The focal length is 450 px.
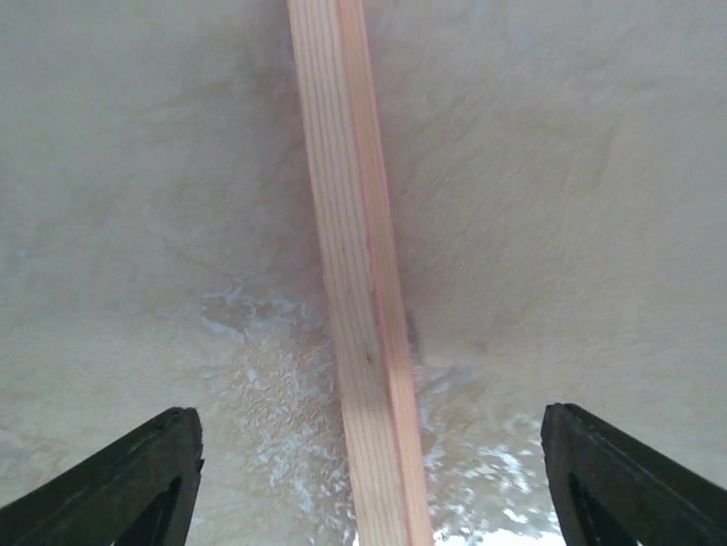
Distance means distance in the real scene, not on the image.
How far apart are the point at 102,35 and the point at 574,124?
15.9 cm

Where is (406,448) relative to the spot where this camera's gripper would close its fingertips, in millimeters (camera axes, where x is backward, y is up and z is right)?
(-31, -16, 10)

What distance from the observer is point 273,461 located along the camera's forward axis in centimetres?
14.7

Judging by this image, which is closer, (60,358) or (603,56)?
(603,56)

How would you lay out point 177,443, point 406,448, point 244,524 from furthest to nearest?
point 244,524 → point 406,448 → point 177,443

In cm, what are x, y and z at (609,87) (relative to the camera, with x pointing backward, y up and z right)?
(-13.3, 5.7, 7.4)

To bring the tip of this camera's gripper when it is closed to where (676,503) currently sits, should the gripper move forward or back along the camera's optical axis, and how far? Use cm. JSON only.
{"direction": "back", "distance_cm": 4.1}

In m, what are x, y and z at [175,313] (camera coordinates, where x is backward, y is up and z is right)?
(-0.150, -0.013, -0.064)

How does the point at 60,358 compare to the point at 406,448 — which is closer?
the point at 406,448

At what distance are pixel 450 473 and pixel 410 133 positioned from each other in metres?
0.109

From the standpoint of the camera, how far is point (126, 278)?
152 mm

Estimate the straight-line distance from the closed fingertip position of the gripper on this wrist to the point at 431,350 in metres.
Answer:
0.051

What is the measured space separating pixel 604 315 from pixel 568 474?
0.068m

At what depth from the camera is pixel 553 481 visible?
90 millimetres

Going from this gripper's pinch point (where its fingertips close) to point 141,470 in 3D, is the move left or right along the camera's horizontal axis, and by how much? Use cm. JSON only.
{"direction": "left", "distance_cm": 3.8}

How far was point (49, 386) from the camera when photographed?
0.510 feet

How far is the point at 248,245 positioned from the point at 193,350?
4.1 cm

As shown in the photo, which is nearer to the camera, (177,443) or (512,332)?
(177,443)

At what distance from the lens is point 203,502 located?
0.151 meters

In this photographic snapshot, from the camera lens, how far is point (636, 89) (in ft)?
0.434

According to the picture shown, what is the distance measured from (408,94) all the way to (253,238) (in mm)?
68

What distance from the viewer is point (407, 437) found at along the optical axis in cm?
12.9

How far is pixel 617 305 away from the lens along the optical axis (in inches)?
5.31

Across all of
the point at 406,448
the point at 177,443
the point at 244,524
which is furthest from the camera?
the point at 244,524

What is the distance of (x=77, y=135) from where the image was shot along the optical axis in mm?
152

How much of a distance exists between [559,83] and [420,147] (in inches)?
1.81

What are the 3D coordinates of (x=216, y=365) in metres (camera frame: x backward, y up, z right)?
(-0.149, -0.031, -0.050)
